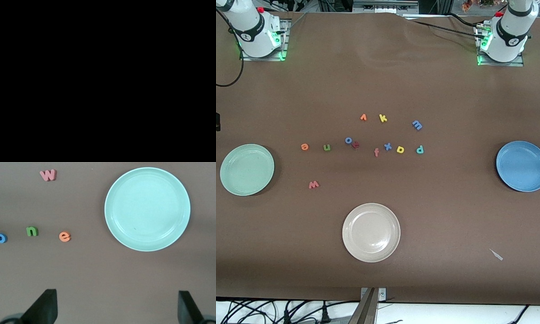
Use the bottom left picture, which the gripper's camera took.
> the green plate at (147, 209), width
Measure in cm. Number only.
19.9
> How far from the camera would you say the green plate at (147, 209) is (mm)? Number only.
497
